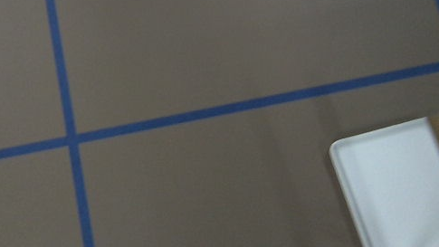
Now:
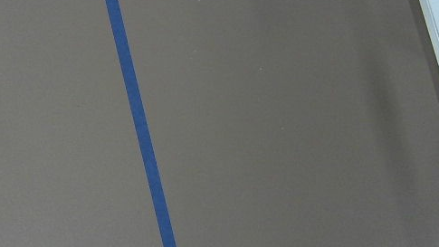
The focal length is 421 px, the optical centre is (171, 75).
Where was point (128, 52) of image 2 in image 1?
[87, 233]
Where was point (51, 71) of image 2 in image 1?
[21, 246]
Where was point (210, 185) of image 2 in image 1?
out of view
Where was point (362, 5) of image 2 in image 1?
[292, 199]
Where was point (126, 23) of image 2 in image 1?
[88, 207]
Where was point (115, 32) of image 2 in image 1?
[78, 213]
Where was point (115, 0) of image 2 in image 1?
[80, 186]
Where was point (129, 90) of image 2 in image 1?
out of view
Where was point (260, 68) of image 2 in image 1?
out of view
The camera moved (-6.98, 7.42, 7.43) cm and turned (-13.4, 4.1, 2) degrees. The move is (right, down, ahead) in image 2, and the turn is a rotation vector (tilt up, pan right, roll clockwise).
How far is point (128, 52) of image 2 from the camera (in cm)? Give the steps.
In image 1: (87, 233)
Lens distortion: small
With the camera's turn undone = (87, 233) rotated by (13.4, -4.1, -2) degrees = (65, 133)
Shift in y = 133 - 52 = 81 px
Pixels from centre = 133 - 75 = 58 px
Depth = (focal length * move down - pixels from centre * move ahead) / shift = (421 * 7.42 - 58 * 7.43) / 81 = (3123.82 - 430.94) / 81 = 2692.88 / 81 = 33.2 cm
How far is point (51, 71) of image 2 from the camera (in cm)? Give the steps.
In image 1: (21, 246)
Lens distortion: small
With the camera's turn undone = (21, 246) rotated by (13.4, -4.1, -2) degrees = (1, 148)
Shift in y = 148 - 71 = 77 px
Pixels from centre = 148 - 75 = 73 px
Depth = (focal length * move down - pixels from centre * move ahead) / shift = (421 * 7.42 - 73 * 7.43) / 77 = (3123.82 - 542.39) / 77 = 2581.43 / 77 = 33.5 cm
